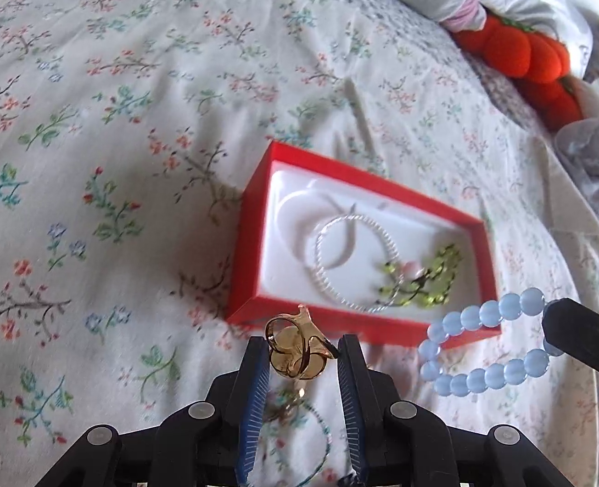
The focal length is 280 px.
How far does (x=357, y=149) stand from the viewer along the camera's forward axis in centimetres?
29.2

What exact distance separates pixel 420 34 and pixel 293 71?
0.311m

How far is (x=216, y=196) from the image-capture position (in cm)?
21.2

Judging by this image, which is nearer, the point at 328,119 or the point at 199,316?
the point at 199,316

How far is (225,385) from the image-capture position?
3.58 inches

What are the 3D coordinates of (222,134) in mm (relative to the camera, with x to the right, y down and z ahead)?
(-57, -80, 233)

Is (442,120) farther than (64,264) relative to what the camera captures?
Yes

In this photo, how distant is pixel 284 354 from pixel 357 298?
0.278 ft

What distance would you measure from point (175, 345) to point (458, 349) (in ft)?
0.716

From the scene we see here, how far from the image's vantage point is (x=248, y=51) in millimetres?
314

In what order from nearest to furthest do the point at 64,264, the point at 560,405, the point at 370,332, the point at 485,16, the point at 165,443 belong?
the point at 165,443
the point at 64,264
the point at 370,332
the point at 560,405
the point at 485,16

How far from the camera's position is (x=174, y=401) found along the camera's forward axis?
0.153m

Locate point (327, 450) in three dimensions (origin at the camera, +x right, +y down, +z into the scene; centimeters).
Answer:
(1.6, 12.7, 17.8)

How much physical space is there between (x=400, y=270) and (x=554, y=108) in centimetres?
83.3

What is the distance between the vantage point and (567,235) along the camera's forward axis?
0.460 metres

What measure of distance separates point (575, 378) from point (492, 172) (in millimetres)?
335

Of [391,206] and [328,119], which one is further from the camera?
[328,119]

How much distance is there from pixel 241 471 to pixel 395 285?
160 mm

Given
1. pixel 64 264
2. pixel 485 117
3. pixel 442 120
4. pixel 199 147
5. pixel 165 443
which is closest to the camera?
pixel 165 443

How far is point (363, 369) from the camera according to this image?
9.3 cm

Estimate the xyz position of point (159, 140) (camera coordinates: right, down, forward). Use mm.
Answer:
(-95, -70, 207)

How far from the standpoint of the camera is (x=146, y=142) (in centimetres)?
20.1

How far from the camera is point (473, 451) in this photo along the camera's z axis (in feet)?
0.195
